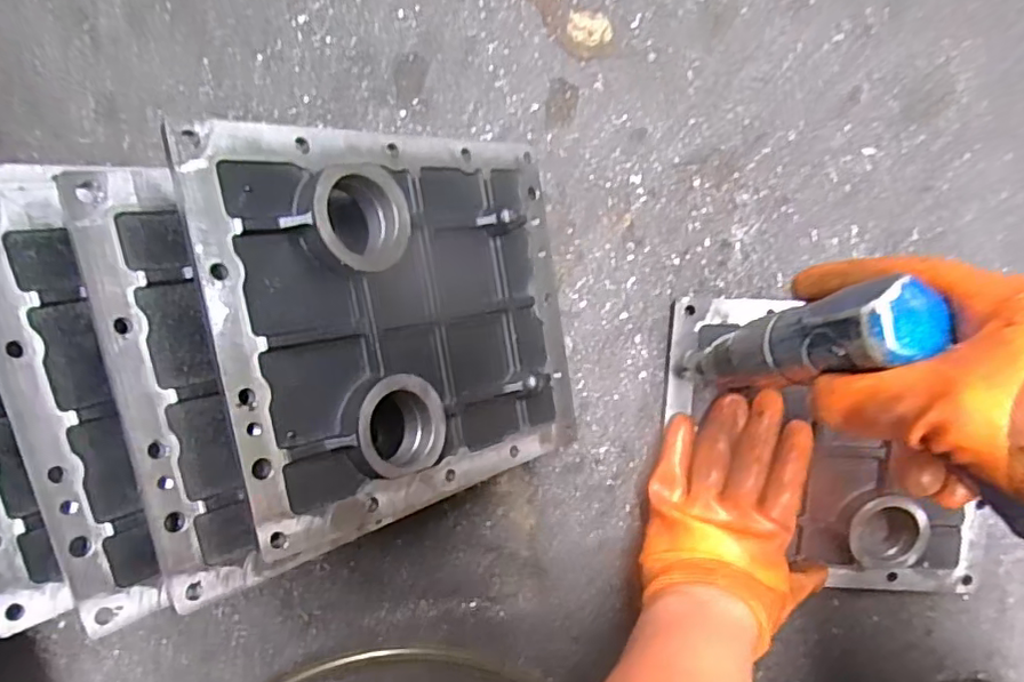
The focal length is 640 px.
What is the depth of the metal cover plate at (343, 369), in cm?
38.5
